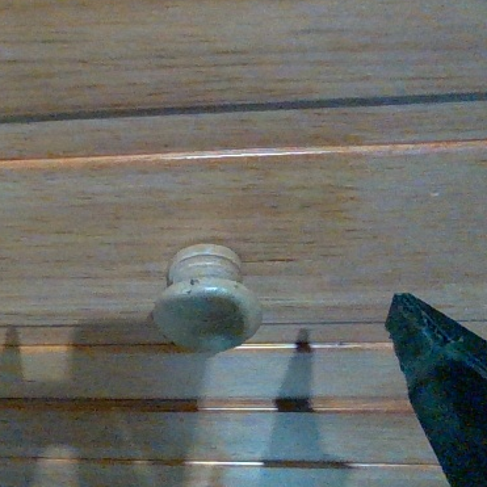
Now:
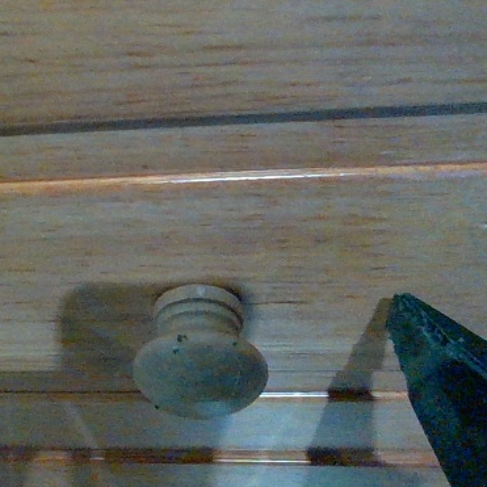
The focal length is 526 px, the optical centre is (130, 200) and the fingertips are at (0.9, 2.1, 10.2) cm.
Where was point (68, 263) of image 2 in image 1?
[101, 226]
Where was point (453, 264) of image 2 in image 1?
[411, 226]
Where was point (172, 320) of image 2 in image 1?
[185, 271]
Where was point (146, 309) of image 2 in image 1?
[163, 265]
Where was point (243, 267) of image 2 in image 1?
[243, 229]
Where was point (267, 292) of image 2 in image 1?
[261, 251]
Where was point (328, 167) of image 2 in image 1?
[309, 146]
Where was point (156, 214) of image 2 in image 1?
[174, 184]
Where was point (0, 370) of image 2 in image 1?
[39, 324]
